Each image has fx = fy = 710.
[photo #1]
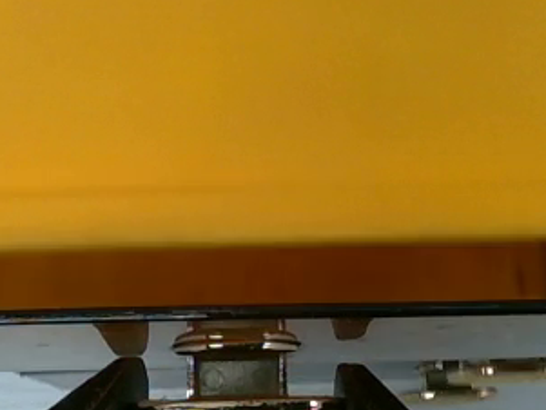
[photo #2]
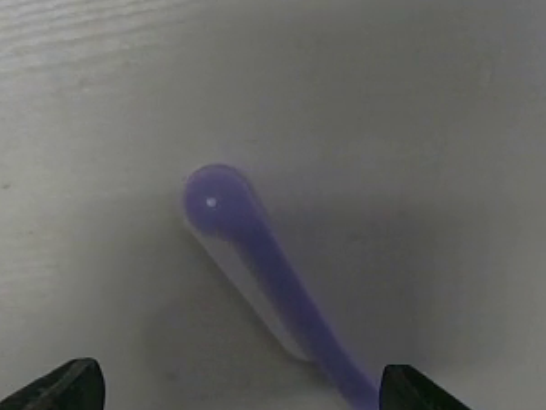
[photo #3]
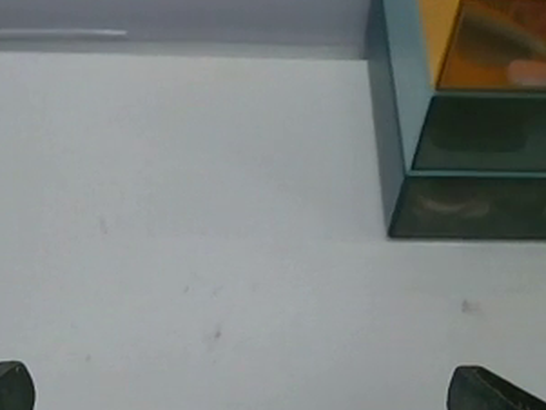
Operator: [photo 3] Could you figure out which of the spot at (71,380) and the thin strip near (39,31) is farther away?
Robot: thin strip near (39,31)
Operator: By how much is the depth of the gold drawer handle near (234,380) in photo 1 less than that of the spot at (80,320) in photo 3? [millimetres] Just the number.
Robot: 385
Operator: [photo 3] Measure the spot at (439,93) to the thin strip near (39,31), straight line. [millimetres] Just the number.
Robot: 426
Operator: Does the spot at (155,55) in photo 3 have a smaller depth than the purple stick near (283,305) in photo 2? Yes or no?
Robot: no
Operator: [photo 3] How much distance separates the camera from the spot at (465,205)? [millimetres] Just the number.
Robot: 526
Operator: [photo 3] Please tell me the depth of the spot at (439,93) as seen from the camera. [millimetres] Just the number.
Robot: 434
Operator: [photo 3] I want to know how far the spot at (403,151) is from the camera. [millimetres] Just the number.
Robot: 507
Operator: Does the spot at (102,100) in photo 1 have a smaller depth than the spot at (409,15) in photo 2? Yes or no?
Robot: yes
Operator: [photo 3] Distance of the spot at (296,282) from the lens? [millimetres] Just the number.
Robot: 541
